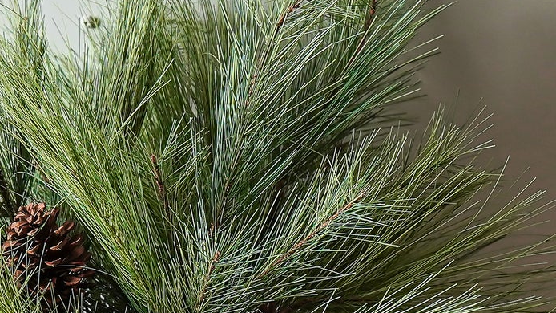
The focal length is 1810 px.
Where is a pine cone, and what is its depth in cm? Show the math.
Position in the image: (46, 254)
Endpoints: (24, 206), (66, 305)
Size in pixels = √((66 - 24)² + (305 - 206)²) = 108 px
True size ≈ 7.2 cm
Depth = focal length · true size / size in pixels = 1810 · 7.2 / 108 = 120.7 cm
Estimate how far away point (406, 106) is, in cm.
150.7
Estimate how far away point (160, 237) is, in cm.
122.5
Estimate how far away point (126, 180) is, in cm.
120.6
